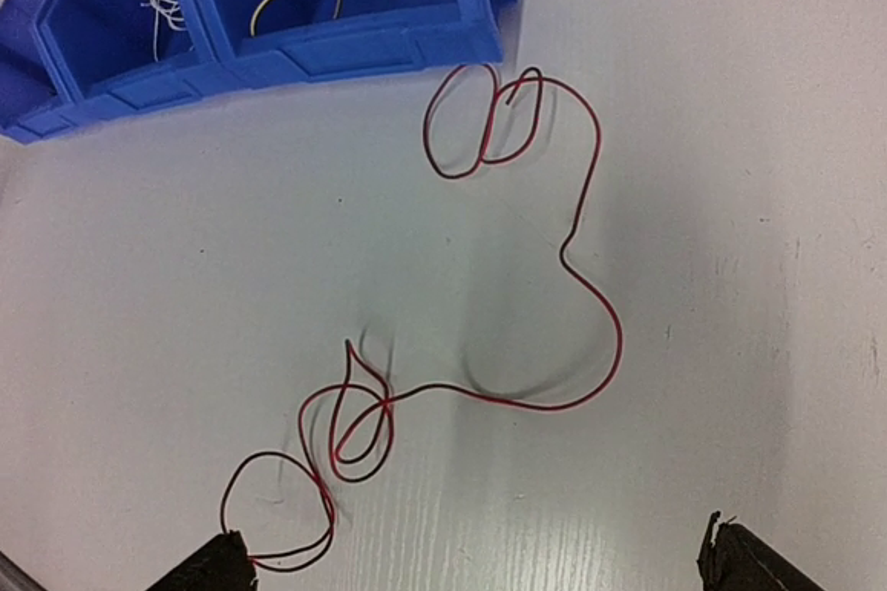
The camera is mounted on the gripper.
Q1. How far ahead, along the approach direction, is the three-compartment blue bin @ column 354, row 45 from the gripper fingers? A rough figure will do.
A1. 21cm

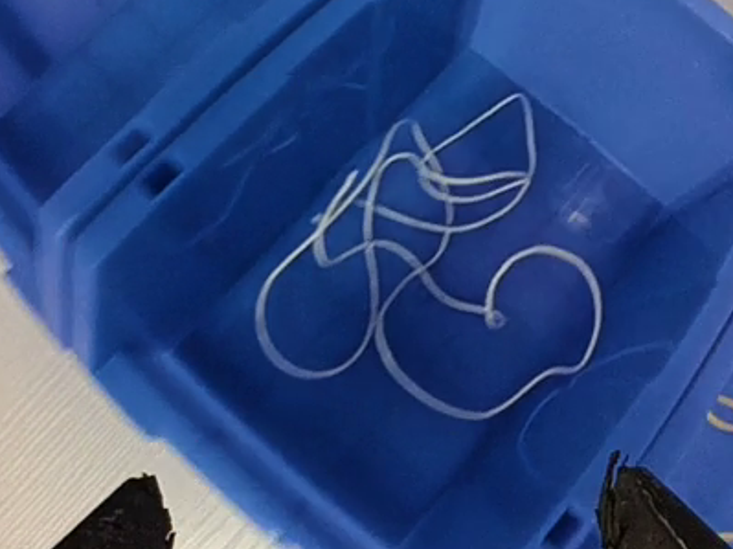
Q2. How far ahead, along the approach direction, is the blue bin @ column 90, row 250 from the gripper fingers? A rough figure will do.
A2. 7cm

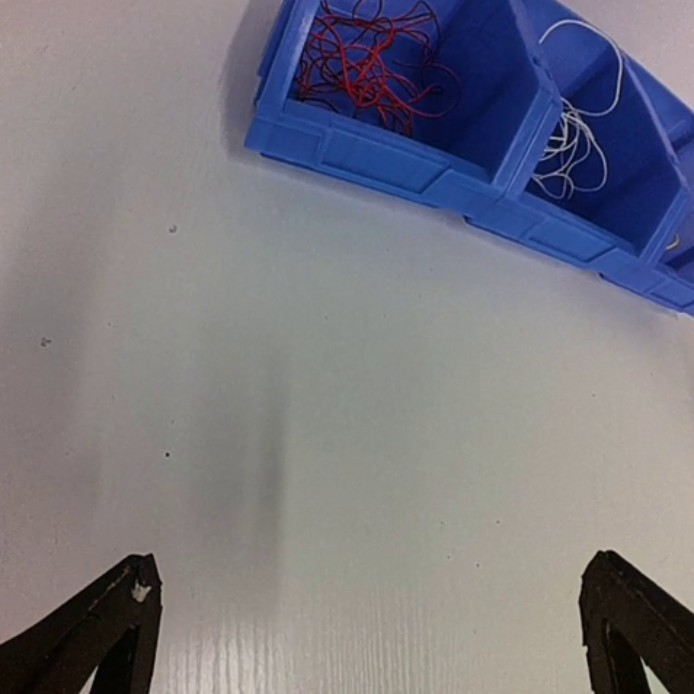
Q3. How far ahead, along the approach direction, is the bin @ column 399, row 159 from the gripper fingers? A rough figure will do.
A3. 22cm

